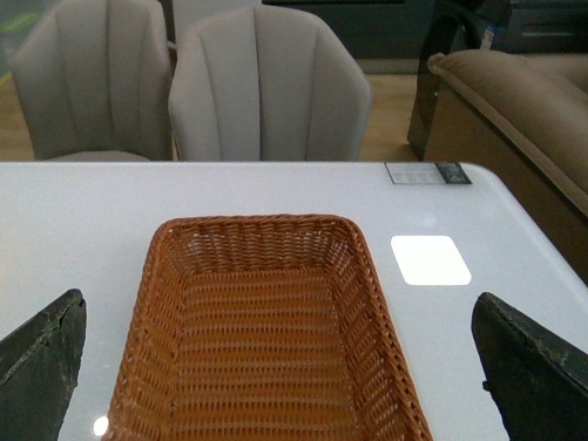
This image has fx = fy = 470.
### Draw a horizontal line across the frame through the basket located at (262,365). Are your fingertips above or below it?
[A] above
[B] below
A

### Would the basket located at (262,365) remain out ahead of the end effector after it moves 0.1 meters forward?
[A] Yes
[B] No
A

